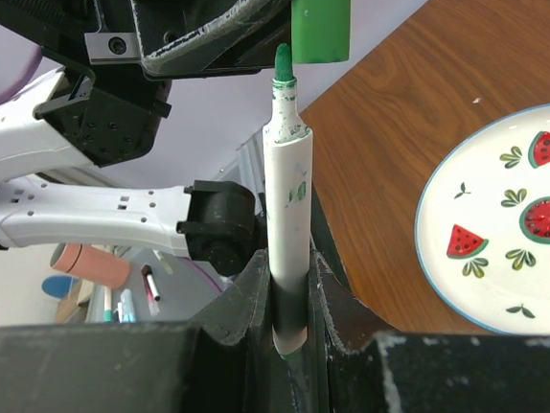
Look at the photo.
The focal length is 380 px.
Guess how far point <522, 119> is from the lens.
333mm

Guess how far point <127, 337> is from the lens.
34mm

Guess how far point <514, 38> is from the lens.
400mm

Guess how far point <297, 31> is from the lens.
79mm

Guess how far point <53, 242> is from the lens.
402mm

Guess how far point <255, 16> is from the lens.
93mm

